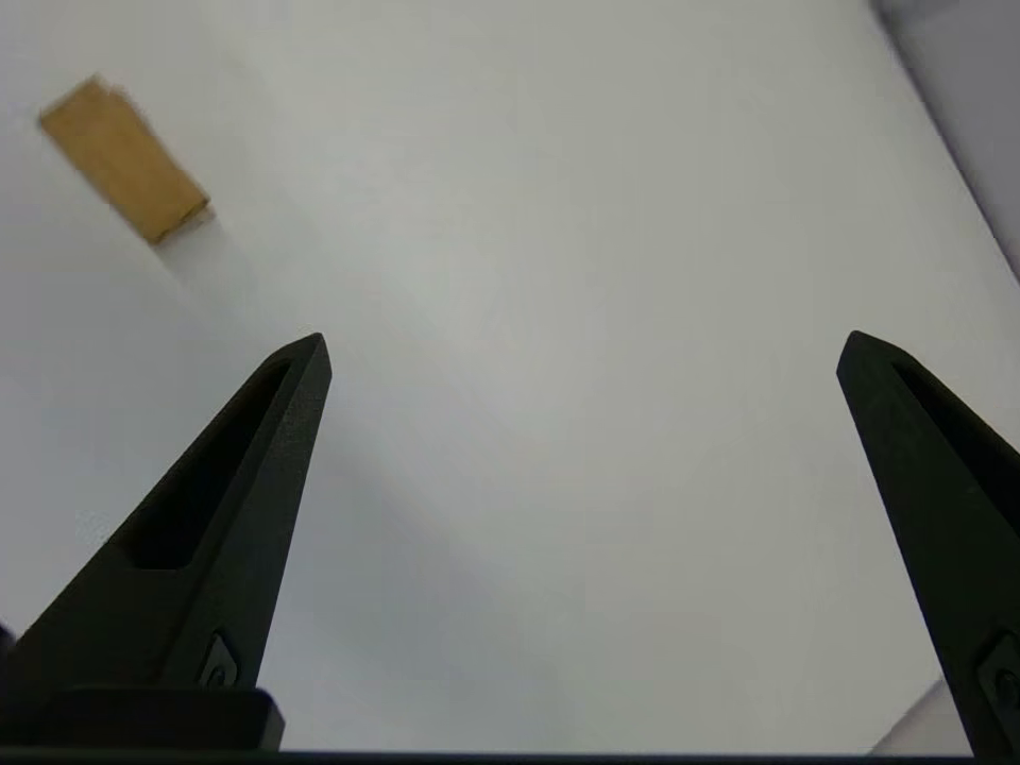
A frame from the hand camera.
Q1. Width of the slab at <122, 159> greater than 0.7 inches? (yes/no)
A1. yes

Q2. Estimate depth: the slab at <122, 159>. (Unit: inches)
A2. The slab at <122, 159> sits about 11.2 inches away.

